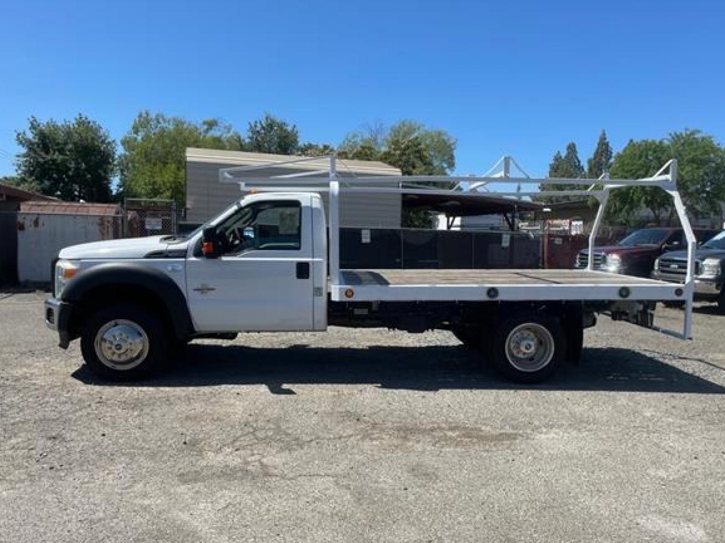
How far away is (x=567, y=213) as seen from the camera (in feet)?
115

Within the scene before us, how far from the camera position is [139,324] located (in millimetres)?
6964

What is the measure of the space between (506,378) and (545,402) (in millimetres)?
811

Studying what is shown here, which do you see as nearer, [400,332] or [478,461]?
[478,461]

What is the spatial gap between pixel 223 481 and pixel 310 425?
1289 millimetres

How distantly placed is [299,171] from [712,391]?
14513 mm

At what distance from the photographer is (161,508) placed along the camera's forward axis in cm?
403

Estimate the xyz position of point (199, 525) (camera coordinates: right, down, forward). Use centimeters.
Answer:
(-99, 155, 380)

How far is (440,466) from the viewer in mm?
4719

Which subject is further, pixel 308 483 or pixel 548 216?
pixel 548 216

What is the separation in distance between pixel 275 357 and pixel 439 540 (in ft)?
16.6

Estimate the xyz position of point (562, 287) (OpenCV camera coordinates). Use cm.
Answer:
(225, 18, 696)

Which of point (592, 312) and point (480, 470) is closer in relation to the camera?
point (480, 470)

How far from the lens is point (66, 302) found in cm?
693

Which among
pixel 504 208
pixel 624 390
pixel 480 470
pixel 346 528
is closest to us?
pixel 346 528

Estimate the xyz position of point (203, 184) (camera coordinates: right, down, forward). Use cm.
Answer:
(-471, -258, 1858)

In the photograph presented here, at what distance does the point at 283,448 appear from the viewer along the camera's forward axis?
507 centimetres

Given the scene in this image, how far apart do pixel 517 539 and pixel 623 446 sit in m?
2.00

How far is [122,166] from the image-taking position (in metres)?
56.6

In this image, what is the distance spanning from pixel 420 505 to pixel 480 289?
131 inches

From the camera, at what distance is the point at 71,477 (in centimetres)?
452

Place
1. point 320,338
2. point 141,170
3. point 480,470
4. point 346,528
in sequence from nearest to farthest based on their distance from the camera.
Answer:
1. point 346,528
2. point 480,470
3. point 320,338
4. point 141,170

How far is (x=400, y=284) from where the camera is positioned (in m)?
7.17
